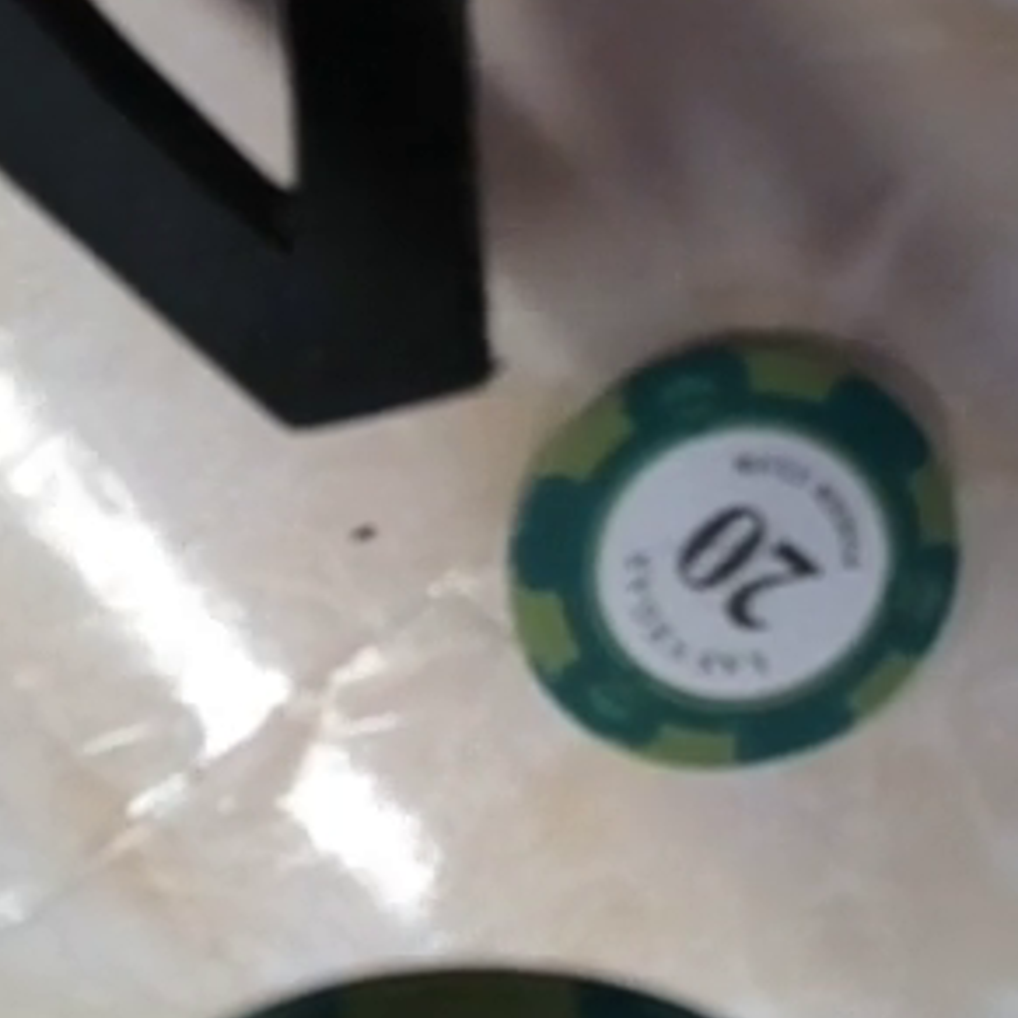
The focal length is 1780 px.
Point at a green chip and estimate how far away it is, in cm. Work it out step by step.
Position in the image: (736, 529)
Opposite edges: (551, 690), (916, 424)
Apparent size = √((916 − 551)² + (690 − 424)²) = 452 px
Real size ≈ 4.0 cm
Depth = focal length × real size / apparent size = 1780 × 4.0 / 452 = 15.8 cm
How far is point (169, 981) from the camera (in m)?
0.174
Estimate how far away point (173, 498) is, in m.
0.162
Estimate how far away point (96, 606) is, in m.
0.165
